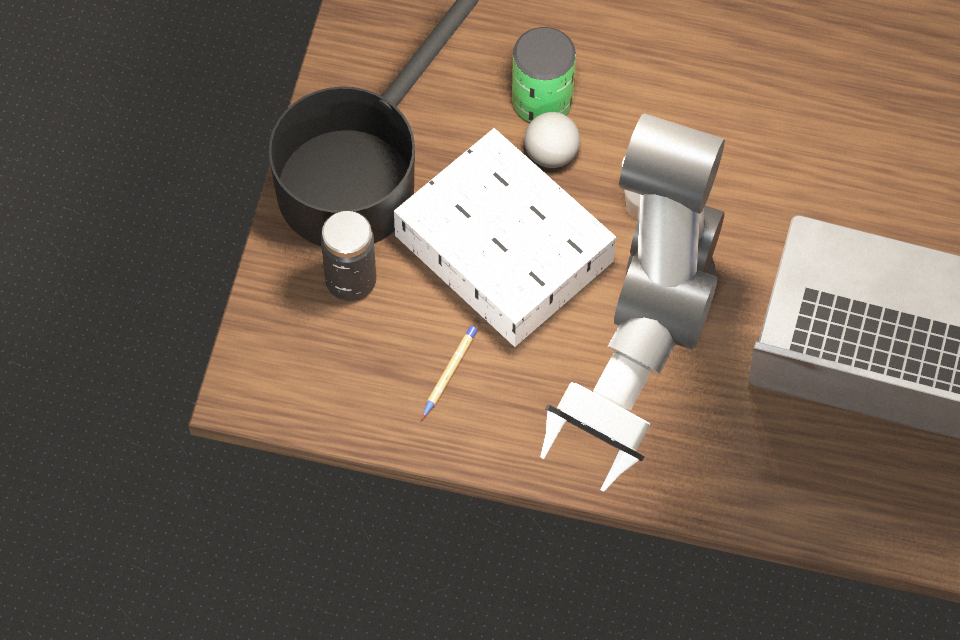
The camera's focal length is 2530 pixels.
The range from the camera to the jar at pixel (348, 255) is 2.9 metres.
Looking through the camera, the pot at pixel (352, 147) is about 3.0 metres away.
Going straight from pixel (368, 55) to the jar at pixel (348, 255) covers 0.4 metres.
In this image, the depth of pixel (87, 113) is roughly 4.1 metres.
